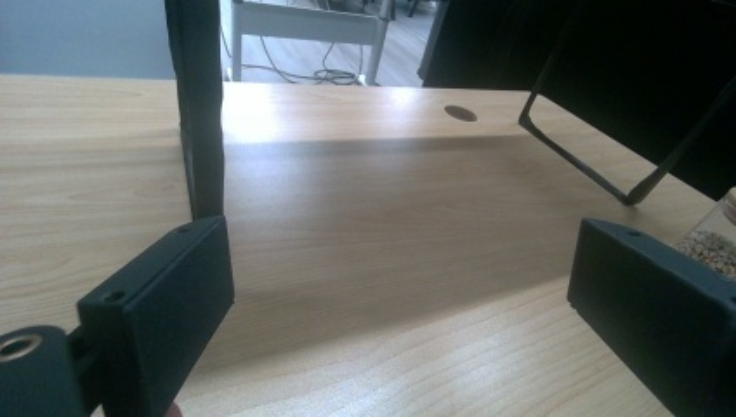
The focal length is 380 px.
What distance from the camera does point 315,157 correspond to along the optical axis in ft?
1.06

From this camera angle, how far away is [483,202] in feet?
1.04

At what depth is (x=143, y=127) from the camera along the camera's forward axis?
0.30m

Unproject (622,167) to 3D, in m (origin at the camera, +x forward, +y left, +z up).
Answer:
(0.430, -0.291, 0.047)

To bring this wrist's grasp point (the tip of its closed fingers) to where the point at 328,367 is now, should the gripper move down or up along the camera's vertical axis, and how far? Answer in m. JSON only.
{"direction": "down", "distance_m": 0.067}

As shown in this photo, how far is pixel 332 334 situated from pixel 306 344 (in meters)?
0.01

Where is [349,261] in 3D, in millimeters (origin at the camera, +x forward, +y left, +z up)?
(234, 12, -32)

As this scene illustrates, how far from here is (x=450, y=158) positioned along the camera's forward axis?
366 millimetres

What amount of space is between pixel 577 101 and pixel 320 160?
1.907 feet

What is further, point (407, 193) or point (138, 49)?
point (138, 49)

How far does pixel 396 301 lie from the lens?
216mm

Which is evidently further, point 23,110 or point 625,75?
point 625,75

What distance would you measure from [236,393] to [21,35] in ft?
5.71

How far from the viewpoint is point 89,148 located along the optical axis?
0.889 feet

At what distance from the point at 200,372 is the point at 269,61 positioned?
2.44 m

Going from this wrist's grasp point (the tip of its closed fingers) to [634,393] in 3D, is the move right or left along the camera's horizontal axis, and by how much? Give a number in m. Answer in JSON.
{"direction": "right", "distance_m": 0.130}

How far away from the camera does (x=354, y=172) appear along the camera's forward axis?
31.5 centimetres

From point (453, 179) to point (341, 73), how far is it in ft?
7.24

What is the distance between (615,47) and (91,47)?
5.475ft

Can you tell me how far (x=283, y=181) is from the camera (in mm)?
286

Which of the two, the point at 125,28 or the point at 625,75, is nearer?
the point at 625,75

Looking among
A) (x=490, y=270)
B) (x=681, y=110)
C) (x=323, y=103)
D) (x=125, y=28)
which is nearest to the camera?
(x=490, y=270)

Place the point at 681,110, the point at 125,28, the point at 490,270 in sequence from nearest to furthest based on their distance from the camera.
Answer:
1. the point at 490,270
2. the point at 681,110
3. the point at 125,28

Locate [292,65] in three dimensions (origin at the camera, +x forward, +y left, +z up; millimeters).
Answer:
(2340, 472, 894)

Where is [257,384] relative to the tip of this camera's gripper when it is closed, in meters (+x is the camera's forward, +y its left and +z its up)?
(0.050, 0.058, -0.069)

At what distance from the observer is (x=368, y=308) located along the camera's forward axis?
208 mm

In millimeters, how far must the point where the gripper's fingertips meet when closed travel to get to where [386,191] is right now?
189
